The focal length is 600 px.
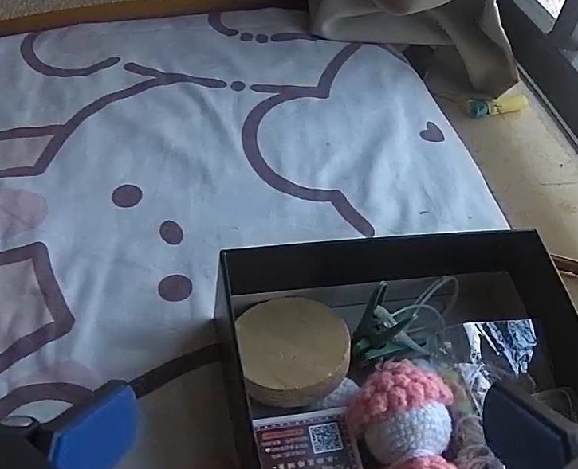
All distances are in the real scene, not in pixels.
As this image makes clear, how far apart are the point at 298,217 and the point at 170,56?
0.207 m

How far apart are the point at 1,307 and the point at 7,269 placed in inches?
1.09

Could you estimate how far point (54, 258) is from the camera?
35.8 centimetres

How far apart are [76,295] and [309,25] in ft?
1.167

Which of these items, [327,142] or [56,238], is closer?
[56,238]

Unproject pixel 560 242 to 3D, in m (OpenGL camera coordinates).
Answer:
(0.249, -0.006, -0.509)

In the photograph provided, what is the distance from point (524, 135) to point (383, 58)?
6.95 inches

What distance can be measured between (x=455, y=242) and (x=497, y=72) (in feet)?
1.045

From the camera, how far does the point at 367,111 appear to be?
1.610 ft

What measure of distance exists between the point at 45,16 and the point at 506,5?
1.517 ft

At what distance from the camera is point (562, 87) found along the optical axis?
51.1cm

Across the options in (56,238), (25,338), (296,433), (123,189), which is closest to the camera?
(296,433)

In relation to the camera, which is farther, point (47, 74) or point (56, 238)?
point (47, 74)

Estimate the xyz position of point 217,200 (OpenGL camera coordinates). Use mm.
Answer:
(-49, 23, -407)

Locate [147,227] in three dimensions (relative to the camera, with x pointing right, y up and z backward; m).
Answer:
(-0.093, 0.005, -0.384)

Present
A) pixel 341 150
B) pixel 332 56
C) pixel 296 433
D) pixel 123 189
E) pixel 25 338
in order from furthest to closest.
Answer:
pixel 332 56, pixel 341 150, pixel 123 189, pixel 25 338, pixel 296 433

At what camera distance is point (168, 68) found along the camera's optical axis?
1.616 ft

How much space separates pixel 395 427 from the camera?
0.913 feet

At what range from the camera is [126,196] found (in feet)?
1.304

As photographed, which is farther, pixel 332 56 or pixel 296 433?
pixel 332 56

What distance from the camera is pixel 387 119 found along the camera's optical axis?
1.602 feet

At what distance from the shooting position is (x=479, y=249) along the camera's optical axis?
1.152 feet

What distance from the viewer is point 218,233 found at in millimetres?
390
